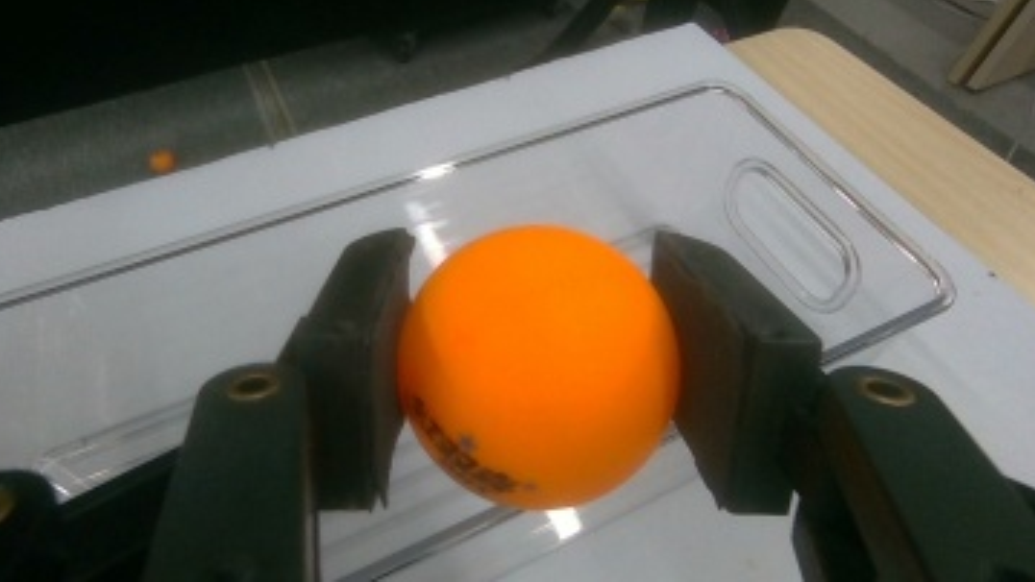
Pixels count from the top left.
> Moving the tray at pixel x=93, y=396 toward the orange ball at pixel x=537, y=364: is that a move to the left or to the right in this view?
right
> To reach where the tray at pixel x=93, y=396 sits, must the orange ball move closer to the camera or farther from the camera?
farther
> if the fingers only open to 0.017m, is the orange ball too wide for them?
yes
